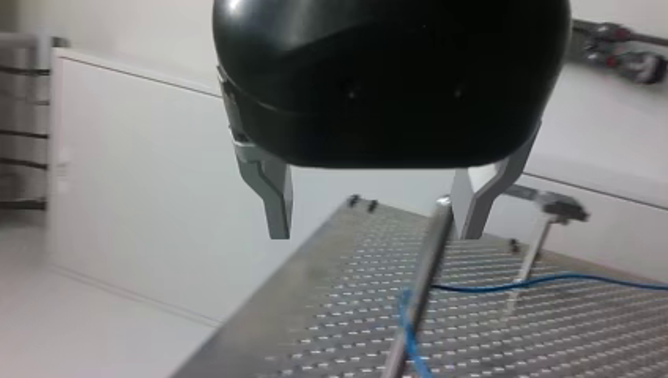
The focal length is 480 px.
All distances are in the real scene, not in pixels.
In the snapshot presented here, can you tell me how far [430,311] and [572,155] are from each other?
3.444 ft

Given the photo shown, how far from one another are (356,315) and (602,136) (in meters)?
1.15

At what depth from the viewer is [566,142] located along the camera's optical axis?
4.312ft

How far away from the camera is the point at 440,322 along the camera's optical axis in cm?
44.1

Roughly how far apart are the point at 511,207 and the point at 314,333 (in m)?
0.86

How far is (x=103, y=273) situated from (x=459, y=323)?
1.38 m

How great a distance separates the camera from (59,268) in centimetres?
156.4

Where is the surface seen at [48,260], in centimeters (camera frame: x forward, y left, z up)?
(157.6, 95.6, -18.6)

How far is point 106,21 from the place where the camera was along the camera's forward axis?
1.55 meters

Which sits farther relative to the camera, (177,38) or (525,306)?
(177,38)

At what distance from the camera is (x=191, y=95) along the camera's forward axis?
50.47 inches

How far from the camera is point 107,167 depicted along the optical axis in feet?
4.64

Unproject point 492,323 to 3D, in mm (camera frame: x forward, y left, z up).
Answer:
(460, -146, -115)

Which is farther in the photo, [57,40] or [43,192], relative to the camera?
[43,192]

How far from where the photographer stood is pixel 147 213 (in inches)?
56.11

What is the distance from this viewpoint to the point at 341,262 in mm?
516

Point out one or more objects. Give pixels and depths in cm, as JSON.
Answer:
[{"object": "slim metal upright post", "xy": [429, 260], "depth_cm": 24.7}]

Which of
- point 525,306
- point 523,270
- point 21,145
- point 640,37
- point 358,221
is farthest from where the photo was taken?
point 21,145
